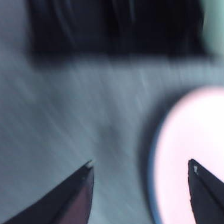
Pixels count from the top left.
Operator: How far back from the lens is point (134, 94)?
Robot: ~0.296 m
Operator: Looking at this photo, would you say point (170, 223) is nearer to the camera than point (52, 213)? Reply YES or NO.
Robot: NO
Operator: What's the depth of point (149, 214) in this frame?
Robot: ~0.261 m
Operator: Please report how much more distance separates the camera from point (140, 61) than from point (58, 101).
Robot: ~0.045 m
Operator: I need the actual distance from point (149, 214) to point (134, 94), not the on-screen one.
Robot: ~0.123 m
